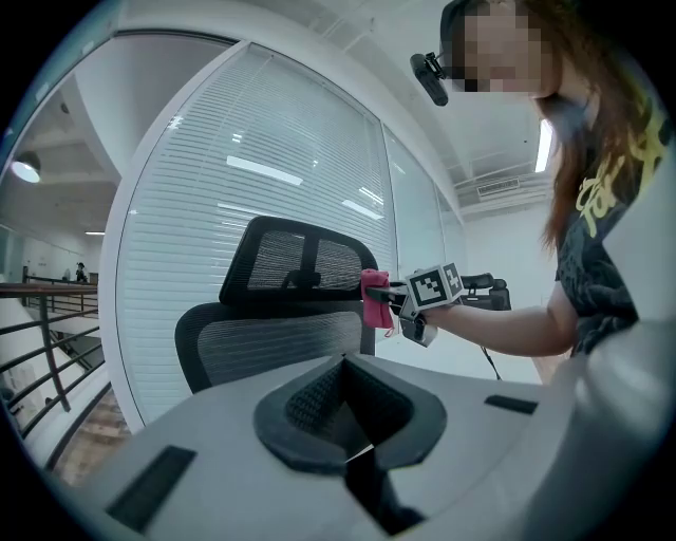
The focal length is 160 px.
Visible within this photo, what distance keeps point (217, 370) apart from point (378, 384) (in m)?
0.342

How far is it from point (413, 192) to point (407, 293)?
1218mm

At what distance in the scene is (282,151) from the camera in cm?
49.2

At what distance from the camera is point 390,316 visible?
14.02 inches

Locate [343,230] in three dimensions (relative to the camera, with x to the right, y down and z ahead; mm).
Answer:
(21, -168, 646)

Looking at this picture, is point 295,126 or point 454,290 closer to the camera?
point 454,290

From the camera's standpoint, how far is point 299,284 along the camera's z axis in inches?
13.30

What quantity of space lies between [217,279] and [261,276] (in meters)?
0.195

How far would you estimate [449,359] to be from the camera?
1.454ft

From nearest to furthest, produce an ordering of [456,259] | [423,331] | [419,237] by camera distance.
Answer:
[423,331] < [419,237] < [456,259]

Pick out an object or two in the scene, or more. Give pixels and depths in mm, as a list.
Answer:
- cloth [376, 314]: 363 mm

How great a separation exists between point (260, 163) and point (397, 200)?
2.697ft

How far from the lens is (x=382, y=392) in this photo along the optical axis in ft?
0.222

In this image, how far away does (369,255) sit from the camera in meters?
0.404

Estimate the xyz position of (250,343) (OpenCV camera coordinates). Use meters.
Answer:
(-0.190, 0.157, 0.302)

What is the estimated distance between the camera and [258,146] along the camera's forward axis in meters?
0.431

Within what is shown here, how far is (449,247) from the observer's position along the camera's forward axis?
174.2 cm

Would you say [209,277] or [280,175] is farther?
[280,175]
